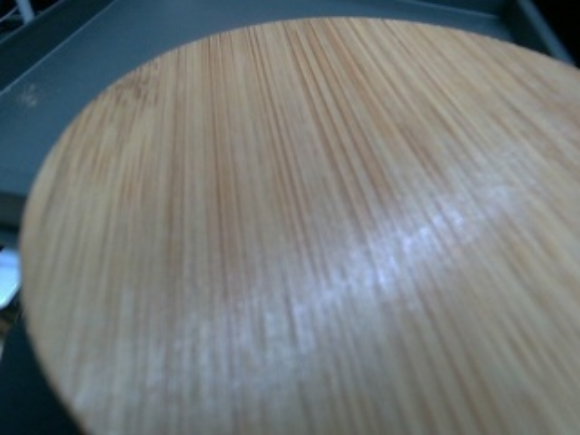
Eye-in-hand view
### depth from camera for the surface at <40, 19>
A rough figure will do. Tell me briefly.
From the viewpoint of this photo, the surface at <40, 19> is 21 centimeters away.

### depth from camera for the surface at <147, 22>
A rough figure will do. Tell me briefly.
From the viewpoint of this photo, the surface at <147, 22> is 25 centimeters away.

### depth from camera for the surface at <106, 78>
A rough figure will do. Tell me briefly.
From the viewpoint of this photo, the surface at <106, 78> is 21 centimeters away.

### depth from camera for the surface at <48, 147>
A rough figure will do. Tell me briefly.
From the viewpoint of this photo, the surface at <48, 147> is 17 centimeters away.

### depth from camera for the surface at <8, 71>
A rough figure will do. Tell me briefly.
From the viewpoint of this photo, the surface at <8, 71> is 19 centimeters away.

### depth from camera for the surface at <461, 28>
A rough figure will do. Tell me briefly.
From the viewpoint of this photo, the surface at <461, 28> is 31 centimeters away.

